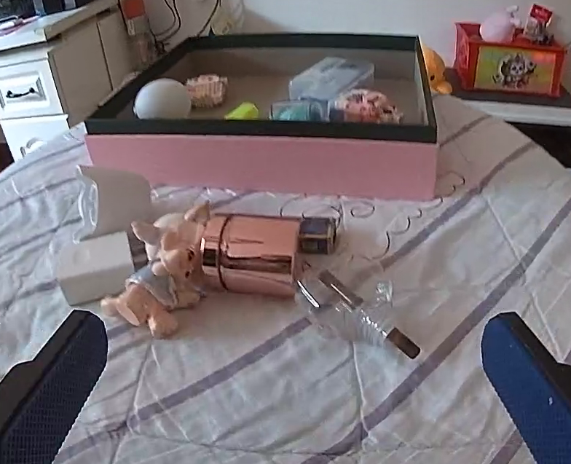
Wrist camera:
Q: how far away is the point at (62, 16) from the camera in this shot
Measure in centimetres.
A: 104.8 centimetres
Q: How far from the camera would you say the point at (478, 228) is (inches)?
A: 11.2 inches
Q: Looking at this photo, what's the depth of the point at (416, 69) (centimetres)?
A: 43.6 centimetres
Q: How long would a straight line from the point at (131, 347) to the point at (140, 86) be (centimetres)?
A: 28.5 centimetres
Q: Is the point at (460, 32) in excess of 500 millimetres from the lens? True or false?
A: true
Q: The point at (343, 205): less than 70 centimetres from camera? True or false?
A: true
